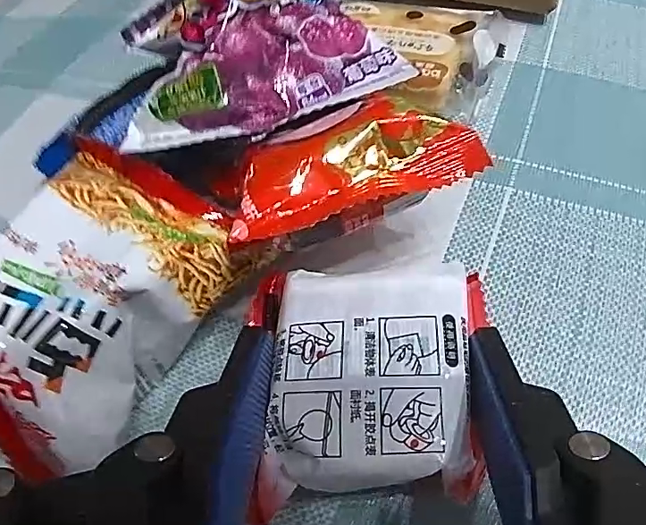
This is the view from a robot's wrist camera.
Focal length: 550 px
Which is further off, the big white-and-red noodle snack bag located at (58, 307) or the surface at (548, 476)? The big white-and-red noodle snack bag located at (58, 307).
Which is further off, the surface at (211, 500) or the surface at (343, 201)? The surface at (343, 201).
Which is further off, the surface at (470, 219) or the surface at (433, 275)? The surface at (470, 219).
